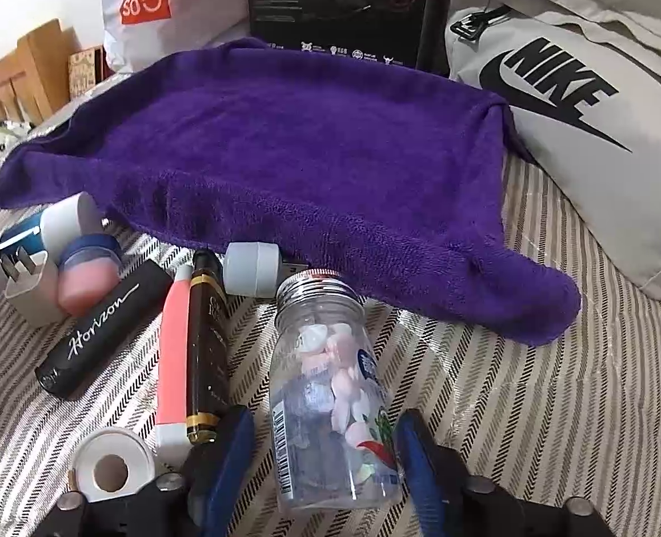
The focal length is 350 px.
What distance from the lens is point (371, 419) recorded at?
3.40 inches

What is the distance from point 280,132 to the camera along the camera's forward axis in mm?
236

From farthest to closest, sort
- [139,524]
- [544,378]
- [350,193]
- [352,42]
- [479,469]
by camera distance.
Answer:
[352,42] > [350,193] > [544,378] > [479,469] > [139,524]

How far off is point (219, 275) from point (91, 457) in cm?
9.1

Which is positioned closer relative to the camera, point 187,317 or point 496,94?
point 187,317

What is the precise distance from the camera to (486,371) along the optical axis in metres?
0.13

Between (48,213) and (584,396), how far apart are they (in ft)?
0.93

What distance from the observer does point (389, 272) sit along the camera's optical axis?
129 mm

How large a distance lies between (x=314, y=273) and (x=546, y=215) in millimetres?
170

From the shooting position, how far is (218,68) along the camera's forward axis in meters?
0.30

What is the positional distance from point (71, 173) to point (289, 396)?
0.654ft

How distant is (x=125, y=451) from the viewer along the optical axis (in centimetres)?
7.9

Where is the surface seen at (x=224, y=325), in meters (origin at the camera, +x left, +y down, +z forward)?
(0.042, 0.022, 0.134)

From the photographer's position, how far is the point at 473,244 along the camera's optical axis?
0.396 ft

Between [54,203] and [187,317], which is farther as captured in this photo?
[54,203]

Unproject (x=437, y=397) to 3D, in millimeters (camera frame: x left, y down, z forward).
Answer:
(-42, 49, 124)

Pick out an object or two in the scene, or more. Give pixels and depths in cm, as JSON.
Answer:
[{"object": "white plug", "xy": [25, 287], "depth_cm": 12.1}, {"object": "white cap", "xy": [253, 269], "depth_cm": 13.8}, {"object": "tape roll", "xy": [112, 467], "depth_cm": 7.6}, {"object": "blue-and-white can", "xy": [56, 224], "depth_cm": 14.3}, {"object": "pink tube", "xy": [175, 355], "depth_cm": 11.9}, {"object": "pink-and-blue jar", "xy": [88, 272], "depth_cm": 13.8}]

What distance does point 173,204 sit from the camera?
0.502 feet
